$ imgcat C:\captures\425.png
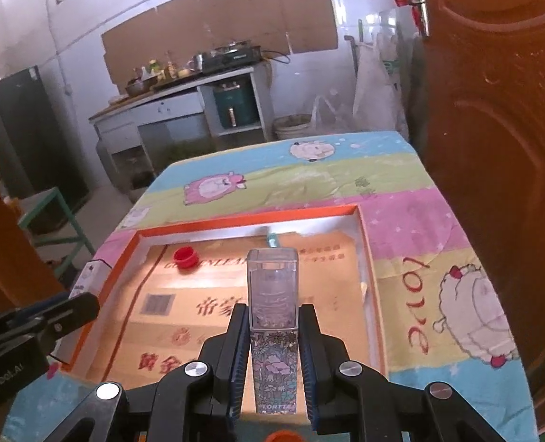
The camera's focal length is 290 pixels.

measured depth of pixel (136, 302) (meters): 0.309
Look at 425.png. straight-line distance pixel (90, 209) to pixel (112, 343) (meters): 2.501
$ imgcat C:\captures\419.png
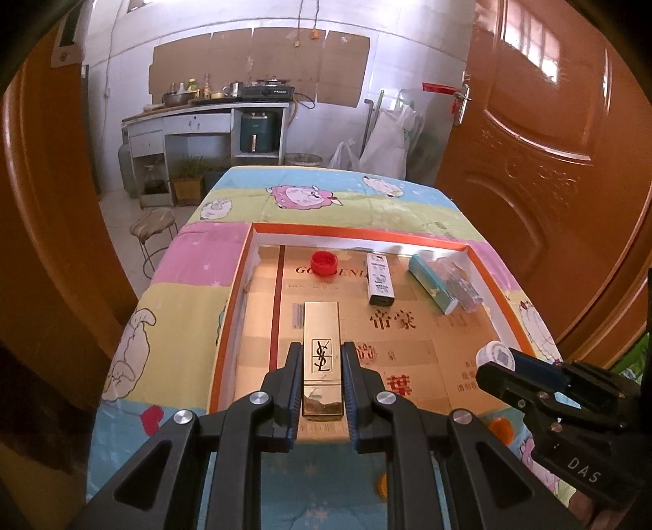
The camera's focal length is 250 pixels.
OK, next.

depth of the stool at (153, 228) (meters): 0.939
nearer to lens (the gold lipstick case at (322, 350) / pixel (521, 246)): gold lipstick case at (322, 350)
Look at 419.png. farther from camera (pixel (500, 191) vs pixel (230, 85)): pixel (230, 85)
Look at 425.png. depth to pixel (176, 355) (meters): 0.246
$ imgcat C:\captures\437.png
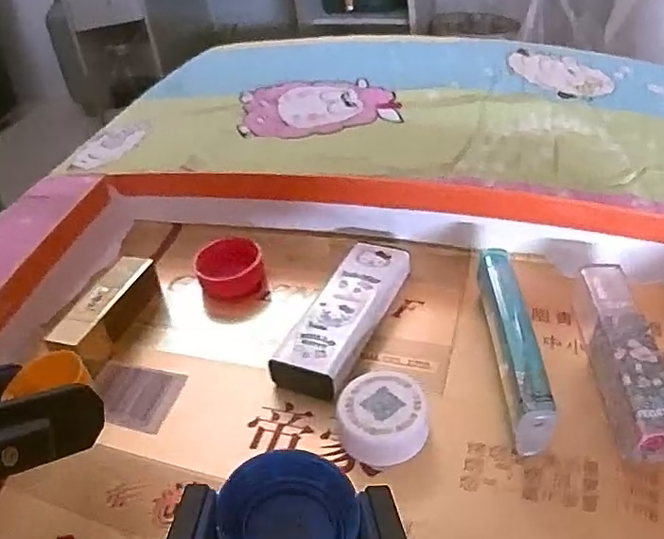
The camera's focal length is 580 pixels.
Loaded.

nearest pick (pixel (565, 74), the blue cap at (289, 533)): blue cap at (289, 533)
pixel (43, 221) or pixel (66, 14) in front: pixel (43, 221)
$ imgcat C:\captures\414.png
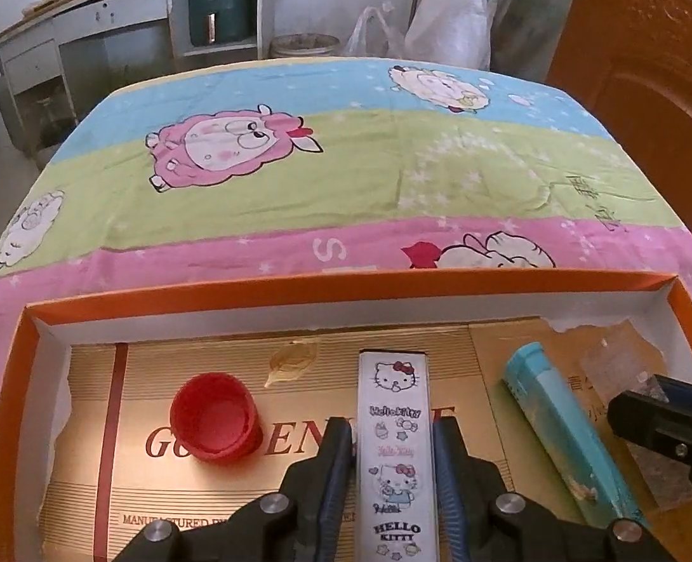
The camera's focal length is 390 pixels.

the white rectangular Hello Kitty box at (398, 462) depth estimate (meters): 0.108
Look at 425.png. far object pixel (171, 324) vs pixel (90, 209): pixel (90, 209)
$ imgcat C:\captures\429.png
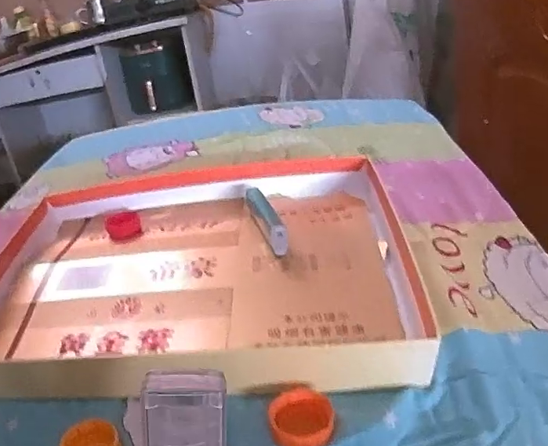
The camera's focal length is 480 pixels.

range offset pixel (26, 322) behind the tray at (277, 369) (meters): 0.080
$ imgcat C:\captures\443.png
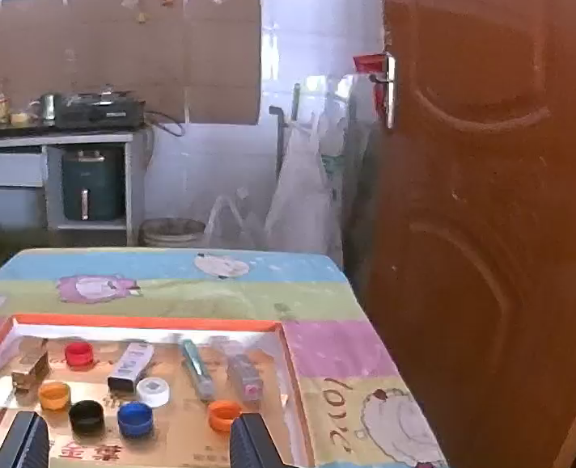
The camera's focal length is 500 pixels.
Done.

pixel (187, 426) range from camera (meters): 0.392
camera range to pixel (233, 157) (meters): 2.287
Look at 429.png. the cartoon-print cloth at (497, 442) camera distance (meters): 0.200
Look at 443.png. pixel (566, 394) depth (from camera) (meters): 0.559
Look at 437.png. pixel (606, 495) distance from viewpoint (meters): 0.159
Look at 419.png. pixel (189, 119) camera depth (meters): 1.150
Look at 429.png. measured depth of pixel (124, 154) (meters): 0.607
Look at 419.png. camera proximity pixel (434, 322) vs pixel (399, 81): pixel (434, 322)
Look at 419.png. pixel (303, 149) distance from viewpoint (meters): 1.783
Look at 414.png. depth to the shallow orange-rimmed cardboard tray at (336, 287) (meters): 0.135
